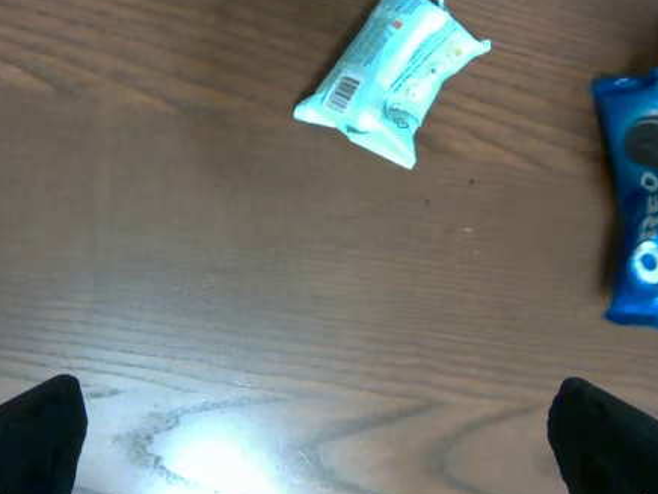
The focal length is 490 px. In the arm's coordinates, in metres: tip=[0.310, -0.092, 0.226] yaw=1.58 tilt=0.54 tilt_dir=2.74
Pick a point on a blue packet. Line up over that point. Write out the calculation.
Blue packet: pixel (640, 101)
Spot straight below the gripper: (229, 292)
Error right in the picture ≈ 0.302 m
Error up in the picture ≈ 0.142 m
Picture right, in the arm's axes = (cos(yaw), sin(yaw)) = (cos(1.58), sin(1.58)) = (-0.009, 1.000)
Picture up, in the arm's axes = (-sin(yaw), cos(yaw)) = (-1.000, -0.009)
Move = error right × picture right + error up × picture up = 0.302 × (-0.009, 1.000) + 0.142 × (-1.000, -0.009) = (-0.145, 0.301) m
New position = tip + move = (0.310, -0.092) + (-0.145, 0.301) = (0.165, 0.209) m
Length of the move = √((-0.145)² + 0.301²) = 0.334 m
Already lined up (within 0.02 m)? 0.334 ≥ 0.02, so no
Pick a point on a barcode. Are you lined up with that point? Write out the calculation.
Barcode: pixel (338, 100)
Spot straight below the gripper: (229, 292)
Error right in the picture ≈ 0.064 m
Error up in the picture ≈ 0.122 m
Picture right, in the arm's axes = (cos(yaw), sin(yaw)) = (cos(1.58), sin(1.58)) = (-0.009, 1.000)
Picture up, in the arm's axes = (-sin(yaw), cos(yaw)) = (-1.000, -0.009)
Move = error right × picture right + error up × picture up = 0.064 × (-0.009, 1.000) + 0.122 × (-1.000, -0.009) = (-0.123, 0.063) m
New position = tip + move = (0.310, -0.092) + (-0.123, 0.063) = (0.187, -0.029) m
Length of the move = √((-0.123)² + 0.063²) = 0.138 m
Lined up (within 0.02 m)? 0.138 ≥ 0.02, so no
